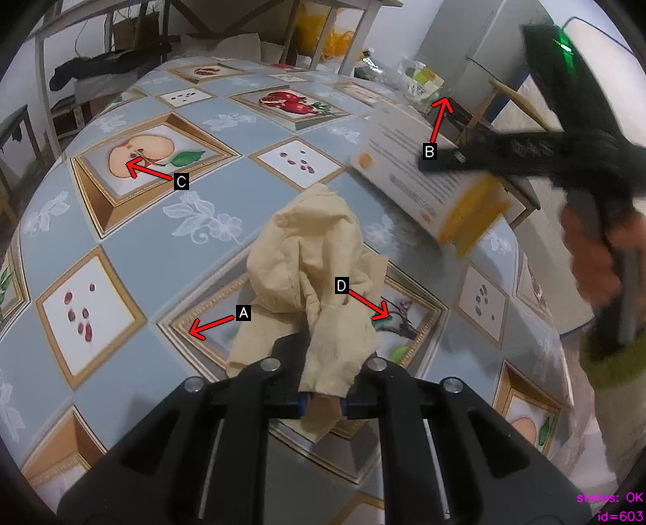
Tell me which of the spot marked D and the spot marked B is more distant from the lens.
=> The spot marked B
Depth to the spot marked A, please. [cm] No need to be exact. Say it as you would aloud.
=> Eleven centimetres
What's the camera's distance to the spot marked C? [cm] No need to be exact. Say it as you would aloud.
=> Fifteen centimetres
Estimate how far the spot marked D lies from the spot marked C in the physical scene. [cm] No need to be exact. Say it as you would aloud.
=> Twenty-four centimetres
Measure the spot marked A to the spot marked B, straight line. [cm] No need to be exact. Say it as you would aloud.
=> One hundred seventy centimetres
